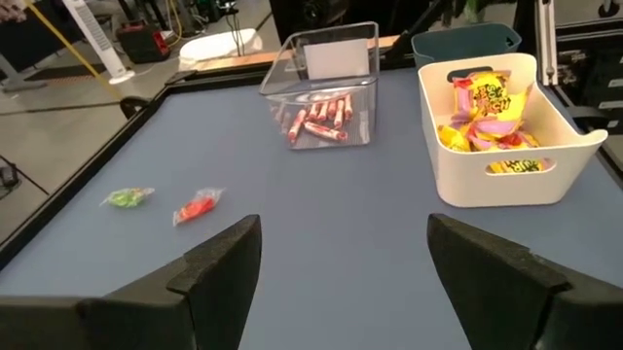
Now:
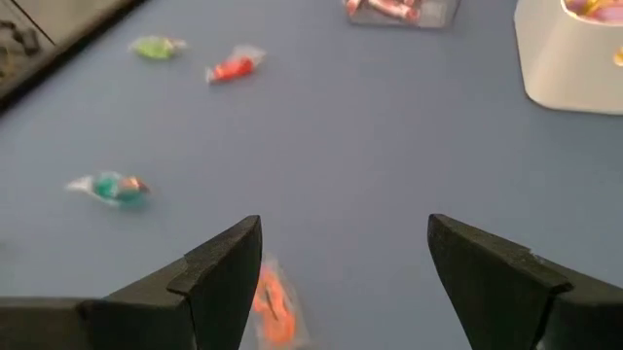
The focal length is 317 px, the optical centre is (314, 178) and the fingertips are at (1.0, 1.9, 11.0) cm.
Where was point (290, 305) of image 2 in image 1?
out of view
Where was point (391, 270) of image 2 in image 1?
out of view
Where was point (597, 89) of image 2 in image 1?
[486, 192]
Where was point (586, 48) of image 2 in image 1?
[463, 168]
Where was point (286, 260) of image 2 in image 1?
out of view
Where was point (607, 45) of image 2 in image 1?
[476, 164]
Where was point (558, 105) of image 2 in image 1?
[464, 205]
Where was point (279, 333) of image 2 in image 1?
out of view
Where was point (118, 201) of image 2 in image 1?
out of view
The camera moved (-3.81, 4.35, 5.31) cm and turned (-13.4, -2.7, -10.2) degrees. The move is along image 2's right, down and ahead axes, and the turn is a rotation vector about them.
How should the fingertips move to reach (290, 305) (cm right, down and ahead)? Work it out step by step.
In image 1: out of view, so can't triangulate
Estimated depth ≈ 20.1 cm
Right of the camera = (x - centre x) · depth / focal length = (290 - 314) · 20.1 / 317 = -1.5 cm
Down from the camera = (y - centre y) · depth / focal length = (305 - 178) · 20.1 / 317 = 8.1 cm
From the fingertips = (right, down, depth) - fingertips = (-1.5, 8.1, 20.1) - (1.0, 1.9, 11.0) = (-2.5, 6.2, 9.1) cm
If I closed now, would that point be between the fingertips? no
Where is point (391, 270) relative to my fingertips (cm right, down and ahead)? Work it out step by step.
In image 1: out of view, so can't triangulate
Estimated depth ≈ 21.3 cm
Right of the camera ≈ 5.3 cm
Down from the camera ≈ 6.3 cm
From the fingertips = (right, down, depth) - fingertips = (5.3, 6.3, 21.3) - (1.0, 1.9, 11.0) = (4.3, 4.4, 10.3) cm
If I closed now, would that point be between the fingertips? no
